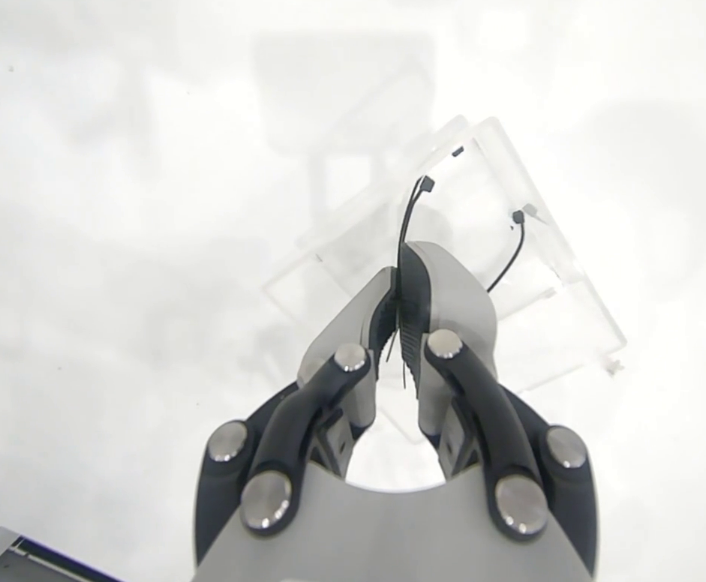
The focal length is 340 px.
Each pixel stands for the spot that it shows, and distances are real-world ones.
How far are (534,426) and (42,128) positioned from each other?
0.680 feet

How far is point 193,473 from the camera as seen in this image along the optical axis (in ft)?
0.806

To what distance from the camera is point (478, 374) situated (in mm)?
77

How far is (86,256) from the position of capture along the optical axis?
176mm

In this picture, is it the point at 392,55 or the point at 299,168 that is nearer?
the point at 392,55

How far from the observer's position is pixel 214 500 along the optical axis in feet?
0.236

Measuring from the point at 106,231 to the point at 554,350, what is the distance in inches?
8.73

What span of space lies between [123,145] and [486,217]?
0.507 ft

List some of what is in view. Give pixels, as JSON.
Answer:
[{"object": "clear plastic fixture", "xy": [563, 314]}, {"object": "thin black zip tie", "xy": [413, 209]}]

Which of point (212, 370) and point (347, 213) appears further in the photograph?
point (212, 370)

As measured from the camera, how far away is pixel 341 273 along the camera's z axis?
0.159 m

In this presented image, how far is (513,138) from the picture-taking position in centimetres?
11.9

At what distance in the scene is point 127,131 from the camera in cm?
14.5

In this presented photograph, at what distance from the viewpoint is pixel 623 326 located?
14.7 centimetres

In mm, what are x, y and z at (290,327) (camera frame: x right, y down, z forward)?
(-30, 18, 178)

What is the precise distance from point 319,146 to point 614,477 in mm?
249

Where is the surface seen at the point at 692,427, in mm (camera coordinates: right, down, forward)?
(186, 75, 166)

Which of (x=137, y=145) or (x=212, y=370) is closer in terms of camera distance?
(x=137, y=145)
